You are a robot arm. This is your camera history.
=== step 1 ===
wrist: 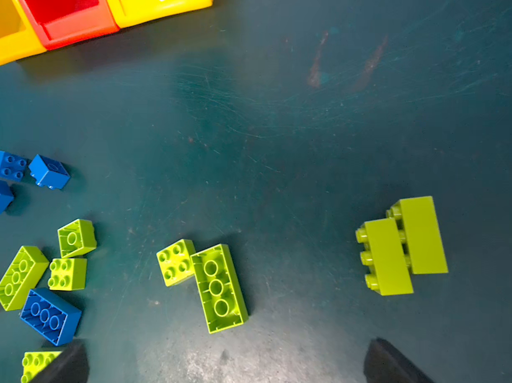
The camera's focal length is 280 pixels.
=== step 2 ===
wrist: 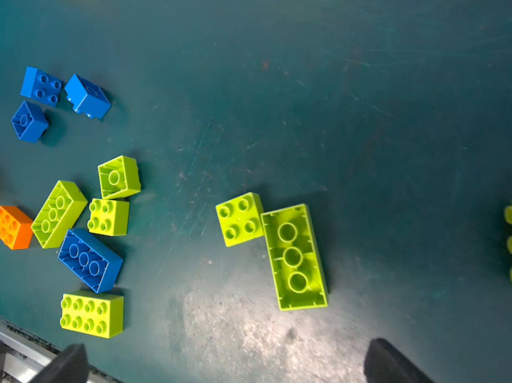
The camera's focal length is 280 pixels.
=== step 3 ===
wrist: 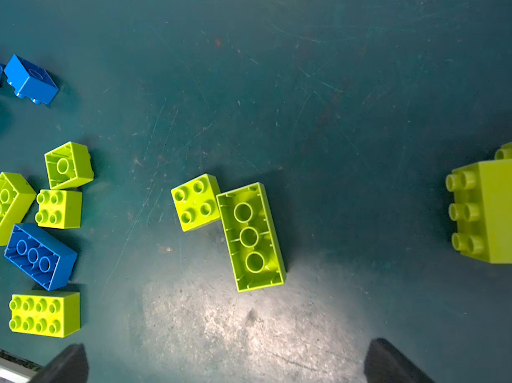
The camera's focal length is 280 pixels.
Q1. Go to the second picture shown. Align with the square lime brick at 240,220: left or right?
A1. Right

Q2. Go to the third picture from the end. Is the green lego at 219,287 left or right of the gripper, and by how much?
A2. 6 millimetres to the right

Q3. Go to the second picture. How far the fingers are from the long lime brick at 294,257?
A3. ~120 millimetres

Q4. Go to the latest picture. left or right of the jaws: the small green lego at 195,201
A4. Left

